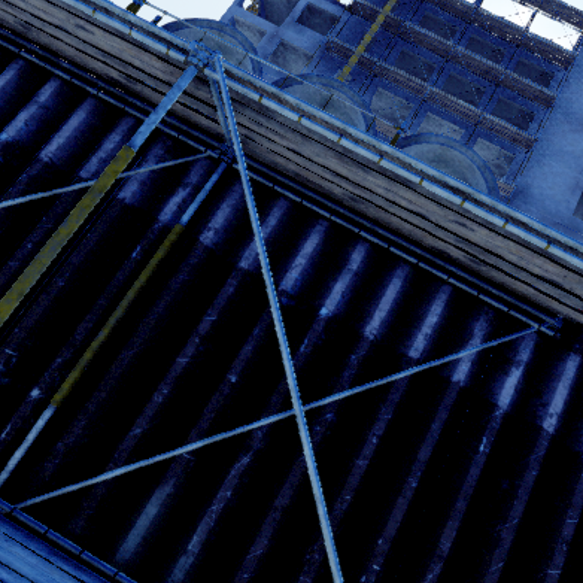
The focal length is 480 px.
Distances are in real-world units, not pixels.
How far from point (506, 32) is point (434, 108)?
838 centimetres

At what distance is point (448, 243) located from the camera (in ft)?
14.7

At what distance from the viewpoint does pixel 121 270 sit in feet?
16.8

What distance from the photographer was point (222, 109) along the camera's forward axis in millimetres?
4505

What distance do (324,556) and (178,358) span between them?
2276 millimetres

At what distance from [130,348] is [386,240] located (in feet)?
9.43

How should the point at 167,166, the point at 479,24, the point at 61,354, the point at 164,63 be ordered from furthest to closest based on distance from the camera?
1. the point at 479,24
2. the point at 167,166
3. the point at 61,354
4. the point at 164,63

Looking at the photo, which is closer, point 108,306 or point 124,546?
point 124,546

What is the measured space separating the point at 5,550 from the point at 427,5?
41.0 metres

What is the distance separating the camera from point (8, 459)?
15.6ft

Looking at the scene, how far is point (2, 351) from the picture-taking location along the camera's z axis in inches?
195

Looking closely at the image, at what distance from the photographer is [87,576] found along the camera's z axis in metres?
4.18

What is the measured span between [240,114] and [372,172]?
1.36 meters

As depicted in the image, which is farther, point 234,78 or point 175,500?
point 175,500

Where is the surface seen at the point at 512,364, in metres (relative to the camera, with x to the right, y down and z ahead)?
(2.28, 0.74, 4.73)

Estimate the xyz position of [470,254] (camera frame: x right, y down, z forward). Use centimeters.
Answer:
(174, -37, 444)

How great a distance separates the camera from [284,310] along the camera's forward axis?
16.4 ft

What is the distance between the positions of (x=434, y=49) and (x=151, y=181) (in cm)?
3432

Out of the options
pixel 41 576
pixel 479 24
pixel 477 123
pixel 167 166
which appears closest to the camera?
pixel 41 576

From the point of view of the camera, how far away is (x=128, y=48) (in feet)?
14.8

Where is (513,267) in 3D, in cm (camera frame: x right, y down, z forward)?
(207, -23, 423)

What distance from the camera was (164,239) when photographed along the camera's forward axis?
17.2ft

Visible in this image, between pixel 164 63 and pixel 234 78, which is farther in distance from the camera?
pixel 164 63
